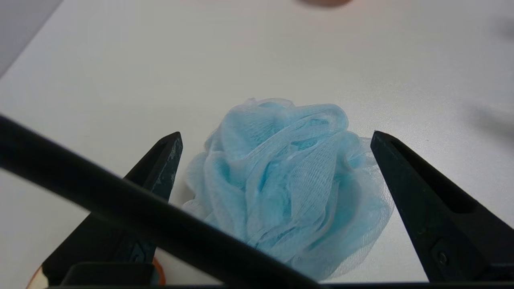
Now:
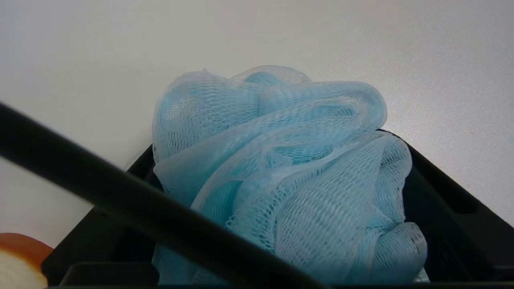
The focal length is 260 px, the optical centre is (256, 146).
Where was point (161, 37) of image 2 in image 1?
[207, 89]
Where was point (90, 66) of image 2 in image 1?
[160, 111]
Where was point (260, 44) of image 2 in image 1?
[274, 90]
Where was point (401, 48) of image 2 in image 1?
[372, 86]
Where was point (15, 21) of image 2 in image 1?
[114, 86]
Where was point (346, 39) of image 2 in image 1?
[333, 83]
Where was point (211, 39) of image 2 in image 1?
[241, 88]
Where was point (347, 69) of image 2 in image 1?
[334, 102]
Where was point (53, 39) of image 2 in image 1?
[137, 95]
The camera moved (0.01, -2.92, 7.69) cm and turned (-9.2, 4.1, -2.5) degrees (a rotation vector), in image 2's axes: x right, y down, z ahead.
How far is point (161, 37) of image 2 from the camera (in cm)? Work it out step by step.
Same point in image 1: (207, 89)
Lens distortion: small
Corrected for the turn = (207, 89) rotated by (9.2, -4.1, 2.5) degrees = (188, 39)
Parallax in x = 188 - 161 = 27 px
Pixels from centre = 188 - 256 = -68 px
Depth = (focal length · move right - pixels from centre · move ahead) / parallax = (260 · 0.01 - (-68) · 7.69) / 27 = (2.6 - (-522.92)) / 27 = 525.52 / 27 = 19.5 cm
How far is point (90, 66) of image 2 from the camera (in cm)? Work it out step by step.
Same point in image 1: (160, 111)
Lens distortion: small
Corrected for the turn = (160, 111) rotated by (9.2, -4.1, 2.5) degrees = (137, 60)
Parallax in x = 137 - 90 = 47 px
Pixels from centre = 137 - 256 = -119 px
Depth = (focal length · move right - pixels from centre · move ahead) / parallax = (260 · 0.01 - (-119) · 7.69) / 47 = (2.6 - (-915.11)) / 47 = 917.71 / 47 = 19.5 cm
